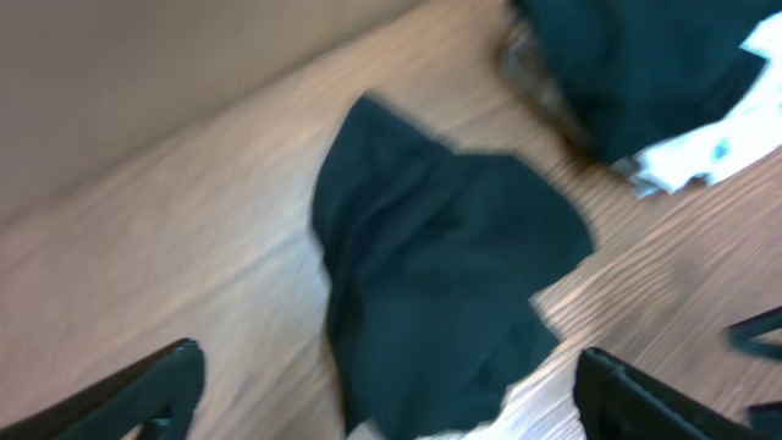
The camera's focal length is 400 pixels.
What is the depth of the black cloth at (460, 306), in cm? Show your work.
True size: about 24.7 cm
Edges: (323, 250), (555, 345)
Apparent size = sqrt((555 - 323)^2 + (345 - 250)^2) = 251 px
Depth = focal length * true size / apparent size = 400 * 24.7 / 251 = 39.4 cm
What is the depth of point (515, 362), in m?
0.37
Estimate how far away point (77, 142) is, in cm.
34.2
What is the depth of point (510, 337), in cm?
36.5
